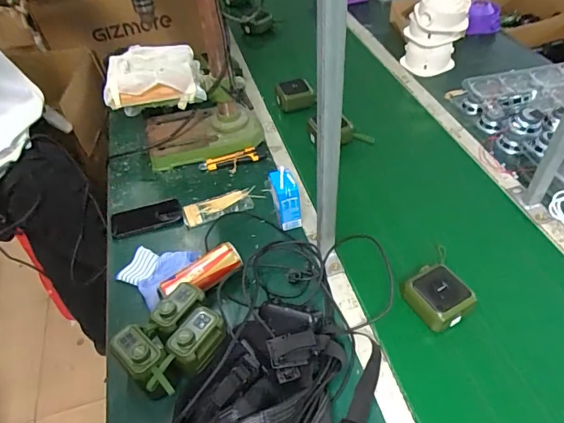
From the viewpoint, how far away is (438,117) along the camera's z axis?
3.543 ft

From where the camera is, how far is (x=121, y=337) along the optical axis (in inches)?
24.32

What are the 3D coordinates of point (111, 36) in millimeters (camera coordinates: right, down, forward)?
(-546, -558, 1399)

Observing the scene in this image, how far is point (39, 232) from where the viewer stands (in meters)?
1.011

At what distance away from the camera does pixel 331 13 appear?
18.35 inches

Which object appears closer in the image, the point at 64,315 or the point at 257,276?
the point at 257,276

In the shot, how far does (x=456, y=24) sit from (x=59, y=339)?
172.8cm

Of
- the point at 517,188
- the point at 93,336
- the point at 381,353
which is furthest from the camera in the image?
the point at 93,336

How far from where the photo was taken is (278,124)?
116.5 centimetres

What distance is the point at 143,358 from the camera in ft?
1.923

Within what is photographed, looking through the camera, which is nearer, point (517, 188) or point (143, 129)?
point (517, 188)

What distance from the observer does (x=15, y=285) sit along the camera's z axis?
5.520ft

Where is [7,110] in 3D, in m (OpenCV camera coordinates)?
(-0.534, -0.195, 0.845)

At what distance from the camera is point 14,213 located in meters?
0.939

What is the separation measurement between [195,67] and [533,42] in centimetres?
175.4

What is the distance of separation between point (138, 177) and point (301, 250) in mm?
486

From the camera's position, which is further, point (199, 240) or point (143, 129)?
point (143, 129)

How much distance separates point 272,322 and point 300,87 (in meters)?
0.704

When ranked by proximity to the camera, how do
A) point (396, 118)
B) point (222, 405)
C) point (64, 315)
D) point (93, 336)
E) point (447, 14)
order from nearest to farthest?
point (222, 405)
point (447, 14)
point (396, 118)
point (93, 336)
point (64, 315)

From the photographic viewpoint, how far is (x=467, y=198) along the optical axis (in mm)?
1086

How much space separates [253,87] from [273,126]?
189mm

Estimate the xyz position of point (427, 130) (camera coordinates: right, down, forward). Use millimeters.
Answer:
(437, -240, 1261)

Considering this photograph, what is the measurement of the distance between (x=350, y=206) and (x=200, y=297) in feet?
2.049
